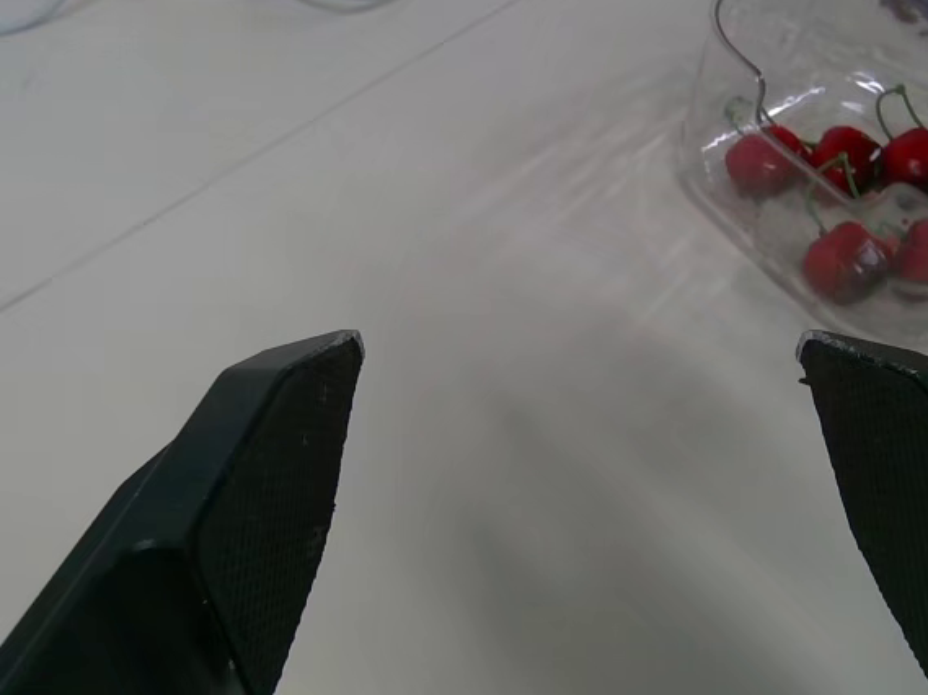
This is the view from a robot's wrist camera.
[request] If the bowl at column 827, row 41 is your reference, is the red cherry up or down in this image?
[reply] down
[request] Is the red cherry too wide for the robot's fingers, which open to 0.06 metres?
[reply] No
